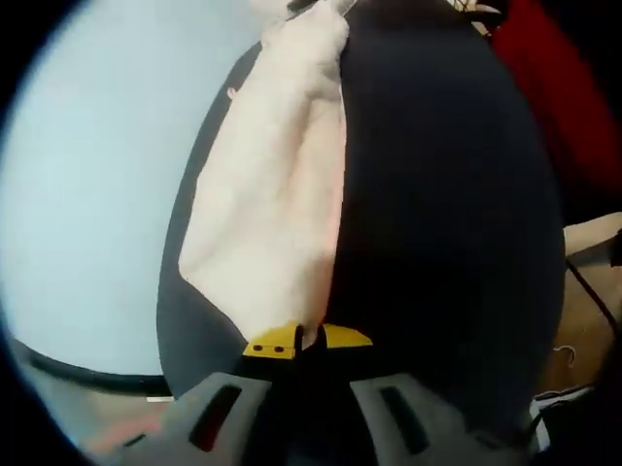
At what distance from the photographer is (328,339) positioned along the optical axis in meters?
0.090

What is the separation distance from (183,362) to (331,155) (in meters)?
0.399

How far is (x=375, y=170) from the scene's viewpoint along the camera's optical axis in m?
0.113

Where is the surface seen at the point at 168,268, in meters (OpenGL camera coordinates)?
(-0.340, -0.082, -0.382)

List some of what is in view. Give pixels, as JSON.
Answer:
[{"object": "towel", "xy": [277, 184]}]

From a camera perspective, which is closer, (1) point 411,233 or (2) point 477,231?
(2) point 477,231

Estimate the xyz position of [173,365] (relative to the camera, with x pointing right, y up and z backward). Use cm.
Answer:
(-31.4, -29.2, -30.0)

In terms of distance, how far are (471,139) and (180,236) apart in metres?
0.451

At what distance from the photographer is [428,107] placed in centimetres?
9.6

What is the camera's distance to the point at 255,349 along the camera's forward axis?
0.082 m

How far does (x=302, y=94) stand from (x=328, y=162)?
7.8cm

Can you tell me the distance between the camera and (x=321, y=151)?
5.41 inches

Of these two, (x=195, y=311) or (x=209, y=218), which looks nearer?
(x=209, y=218)

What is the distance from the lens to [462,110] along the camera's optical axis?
0.268ft

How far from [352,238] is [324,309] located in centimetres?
4.3

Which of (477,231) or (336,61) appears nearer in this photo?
(477,231)

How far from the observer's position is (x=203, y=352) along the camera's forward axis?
0.208 metres

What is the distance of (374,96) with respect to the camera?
12.4cm
